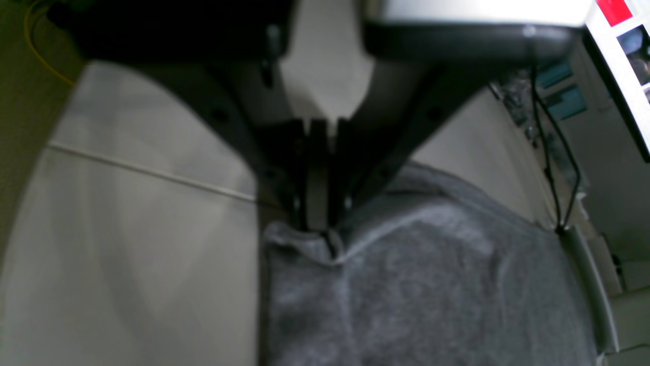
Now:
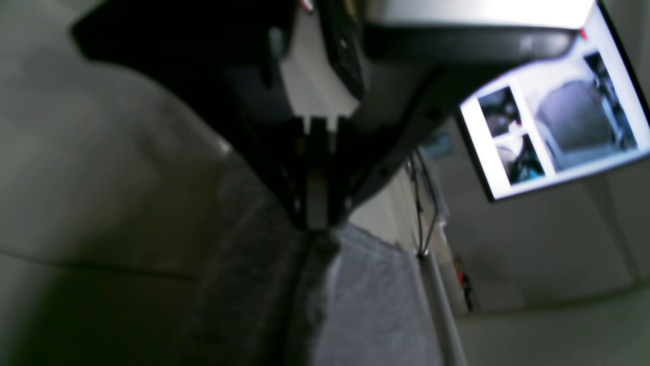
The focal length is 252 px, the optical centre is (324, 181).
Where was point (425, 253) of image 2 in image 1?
[566, 228]
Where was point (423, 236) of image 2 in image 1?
[561, 209]
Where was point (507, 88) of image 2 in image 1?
[641, 27]
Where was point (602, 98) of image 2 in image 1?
out of view
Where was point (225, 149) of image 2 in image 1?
hidden
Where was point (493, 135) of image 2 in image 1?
[642, 83]
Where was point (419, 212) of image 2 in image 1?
[552, 182]
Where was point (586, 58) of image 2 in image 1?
out of view
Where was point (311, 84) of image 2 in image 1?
hidden
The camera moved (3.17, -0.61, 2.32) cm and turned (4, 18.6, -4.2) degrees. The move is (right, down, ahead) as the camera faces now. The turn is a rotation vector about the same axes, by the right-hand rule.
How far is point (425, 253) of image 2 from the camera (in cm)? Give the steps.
In image 1: (566, 228)
Lens distortion: too large to triangulate
Estimated depth ≈ 61.2 cm
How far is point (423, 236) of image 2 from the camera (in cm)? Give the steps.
In image 1: (561, 209)
Lens distortion: too large to triangulate
Estimated depth ≈ 78.0 cm
